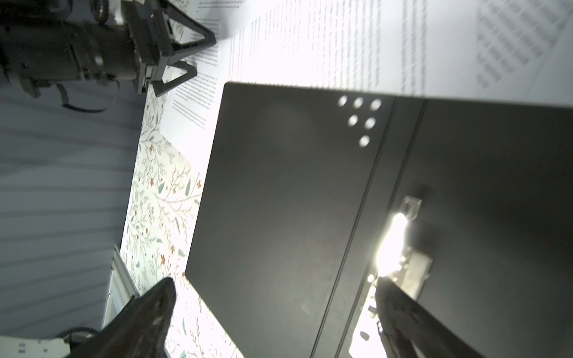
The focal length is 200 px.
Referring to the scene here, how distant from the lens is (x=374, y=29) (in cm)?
17.7

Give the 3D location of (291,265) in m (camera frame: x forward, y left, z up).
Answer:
(0.215, -0.015, -0.091)

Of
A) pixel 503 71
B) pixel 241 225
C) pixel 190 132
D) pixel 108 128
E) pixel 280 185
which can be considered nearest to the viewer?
pixel 503 71

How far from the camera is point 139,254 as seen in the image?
0.473 meters

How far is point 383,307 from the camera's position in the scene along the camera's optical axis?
0.091 meters

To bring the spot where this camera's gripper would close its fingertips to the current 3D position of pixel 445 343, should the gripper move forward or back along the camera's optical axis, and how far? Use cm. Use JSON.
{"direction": "back", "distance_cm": 3.3}

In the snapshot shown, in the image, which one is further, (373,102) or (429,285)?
(373,102)

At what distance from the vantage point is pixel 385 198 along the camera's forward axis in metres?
0.163

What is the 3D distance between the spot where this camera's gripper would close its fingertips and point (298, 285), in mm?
129

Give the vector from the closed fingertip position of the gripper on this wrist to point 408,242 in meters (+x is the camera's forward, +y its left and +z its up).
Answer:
(0.057, -0.100, 0.003)

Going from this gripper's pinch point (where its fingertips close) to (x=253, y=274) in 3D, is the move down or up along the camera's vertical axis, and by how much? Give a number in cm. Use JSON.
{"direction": "down", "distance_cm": 6.4}

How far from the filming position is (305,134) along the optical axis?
8.45 inches

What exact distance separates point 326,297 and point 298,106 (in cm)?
18.3

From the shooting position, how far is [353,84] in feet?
0.611

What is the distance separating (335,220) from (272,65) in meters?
0.190

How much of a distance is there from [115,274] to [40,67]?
57.2cm

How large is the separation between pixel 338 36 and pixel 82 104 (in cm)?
57.6

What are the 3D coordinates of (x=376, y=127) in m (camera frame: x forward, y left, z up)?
(0.172, -0.085, 0.038)

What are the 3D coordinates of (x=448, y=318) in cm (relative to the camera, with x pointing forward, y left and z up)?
(13.5, -11.6, -9.1)

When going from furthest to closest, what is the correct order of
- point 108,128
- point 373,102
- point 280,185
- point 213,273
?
point 108,128
point 213,273
point 280,185
point 373,102

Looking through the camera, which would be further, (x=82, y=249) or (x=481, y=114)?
(x=82, y=249)

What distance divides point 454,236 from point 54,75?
0.393 meters

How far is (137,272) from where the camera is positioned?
47.6 centimetres

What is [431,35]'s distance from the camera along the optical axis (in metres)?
0.152

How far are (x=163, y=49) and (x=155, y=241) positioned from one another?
356 millimetres

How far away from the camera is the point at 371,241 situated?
168mm

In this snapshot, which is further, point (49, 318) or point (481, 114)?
point (49, 318)
